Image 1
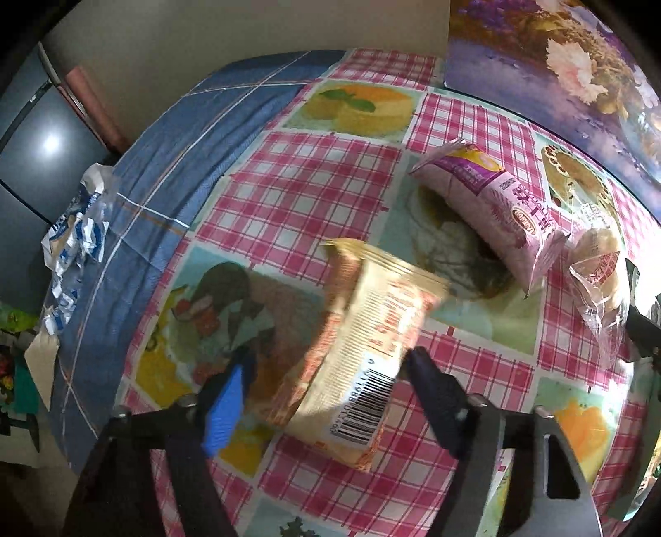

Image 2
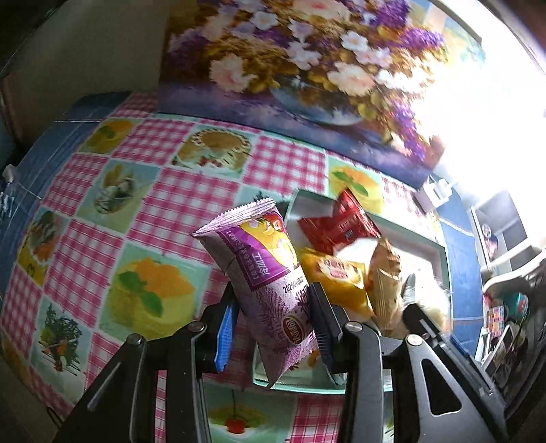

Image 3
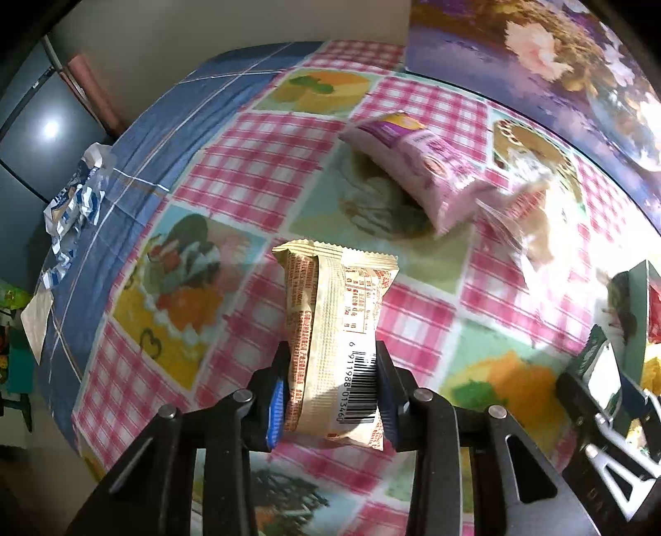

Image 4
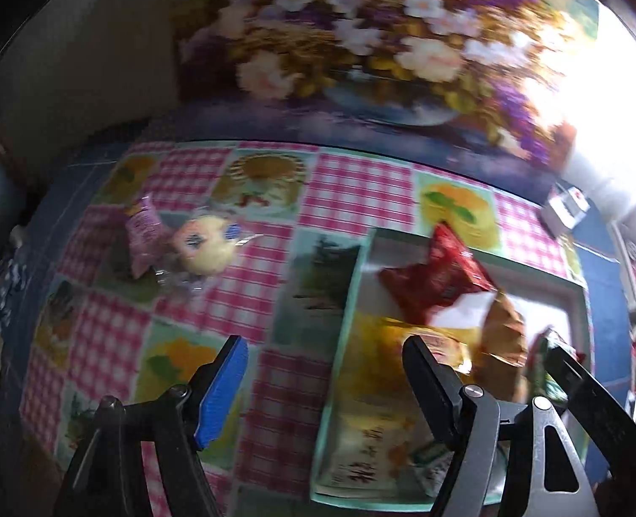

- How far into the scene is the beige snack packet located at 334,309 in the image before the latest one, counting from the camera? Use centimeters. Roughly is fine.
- 10 cm
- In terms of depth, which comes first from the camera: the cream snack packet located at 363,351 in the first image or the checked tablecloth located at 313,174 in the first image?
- the cream snack packet
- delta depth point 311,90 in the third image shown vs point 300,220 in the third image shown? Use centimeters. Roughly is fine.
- 6 cm
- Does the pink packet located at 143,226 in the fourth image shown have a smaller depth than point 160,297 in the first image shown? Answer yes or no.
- no
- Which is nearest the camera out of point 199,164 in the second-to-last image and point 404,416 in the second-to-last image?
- point 404,416 in the second-to-last image
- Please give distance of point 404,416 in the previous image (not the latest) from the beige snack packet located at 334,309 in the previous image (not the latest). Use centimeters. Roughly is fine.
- 5 cm
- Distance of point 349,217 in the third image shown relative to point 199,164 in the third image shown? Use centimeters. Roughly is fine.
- 16 cm
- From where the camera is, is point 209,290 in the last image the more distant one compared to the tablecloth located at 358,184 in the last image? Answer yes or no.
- no
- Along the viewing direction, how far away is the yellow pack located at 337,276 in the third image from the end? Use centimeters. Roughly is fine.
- 20 cm
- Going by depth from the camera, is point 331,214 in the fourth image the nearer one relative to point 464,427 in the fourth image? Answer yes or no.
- no
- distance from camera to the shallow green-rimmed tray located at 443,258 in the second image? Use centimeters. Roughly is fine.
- 28 cm
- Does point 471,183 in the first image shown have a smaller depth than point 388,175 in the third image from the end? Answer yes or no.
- yes
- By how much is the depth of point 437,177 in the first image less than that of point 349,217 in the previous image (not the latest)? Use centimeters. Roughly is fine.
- 3 cm
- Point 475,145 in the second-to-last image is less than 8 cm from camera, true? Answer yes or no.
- no
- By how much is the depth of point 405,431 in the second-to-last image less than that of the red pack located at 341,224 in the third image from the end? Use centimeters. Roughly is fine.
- 17 cm
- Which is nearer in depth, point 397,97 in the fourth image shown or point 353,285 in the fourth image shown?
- point 353,285 in the fourth image shown
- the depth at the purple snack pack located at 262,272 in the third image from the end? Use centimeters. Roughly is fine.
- 10 cm
